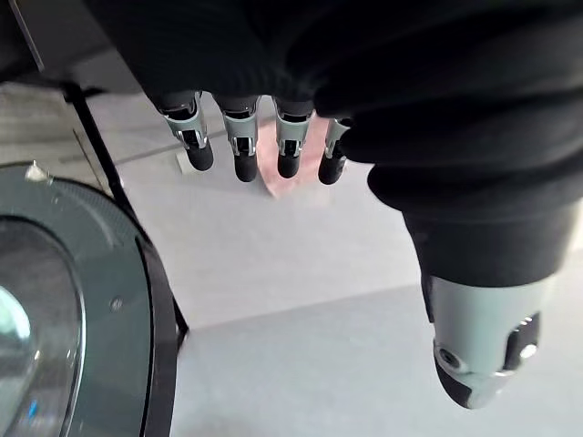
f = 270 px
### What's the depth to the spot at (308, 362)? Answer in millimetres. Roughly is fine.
1033mm

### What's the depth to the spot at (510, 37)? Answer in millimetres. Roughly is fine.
38mm

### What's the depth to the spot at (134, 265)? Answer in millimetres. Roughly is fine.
239mm

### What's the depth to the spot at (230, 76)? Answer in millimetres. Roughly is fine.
70mm

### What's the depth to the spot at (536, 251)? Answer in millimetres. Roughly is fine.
62mm

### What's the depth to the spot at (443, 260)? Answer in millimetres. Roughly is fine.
78mm

